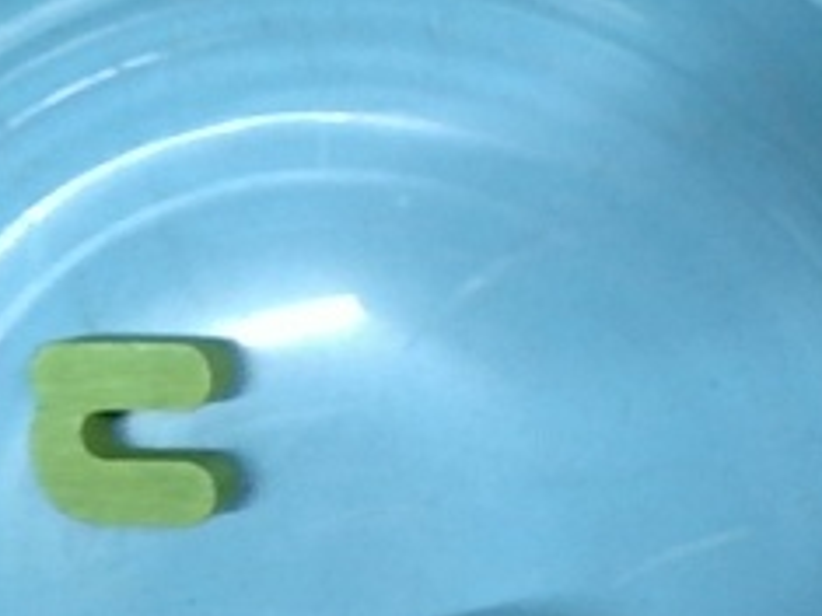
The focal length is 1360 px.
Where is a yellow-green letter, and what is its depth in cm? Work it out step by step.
Position in the image: (64, 439)
Opposite edges: (136, 337), (136, 526)
Span in the image = 526 - 337 = 189 px
True span ≈ 2.4 cm
Distance from the camera = focal length × true span / span in the image = 1360 × 2.4 / 189 = 17.3 cm
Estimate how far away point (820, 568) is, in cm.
17.0
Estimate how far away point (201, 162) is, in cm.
17.0
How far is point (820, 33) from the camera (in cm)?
14.3
